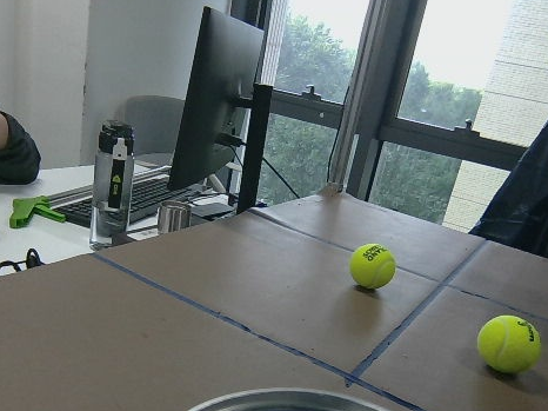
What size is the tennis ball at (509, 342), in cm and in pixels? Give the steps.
Physical span ~ 6.5 cm
Opposite edges: (488, 364), (529, 323)
Span in the image = sqrt((529 - 488)**2 + (364 - 323)**2) = 58 px
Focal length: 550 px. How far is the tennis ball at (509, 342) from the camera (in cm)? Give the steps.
Distance from the camera = focal length * physical span / span in the image = 550 * 6.5 / 58 = 61.6 cm
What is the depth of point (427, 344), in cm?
68.3
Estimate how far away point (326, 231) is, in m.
1.06
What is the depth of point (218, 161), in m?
1.22
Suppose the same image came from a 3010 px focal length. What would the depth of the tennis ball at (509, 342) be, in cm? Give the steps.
Distance from the camera = focal length * physical span / span in the image = 3010 * 6.5 / 58 = 337.3 cm
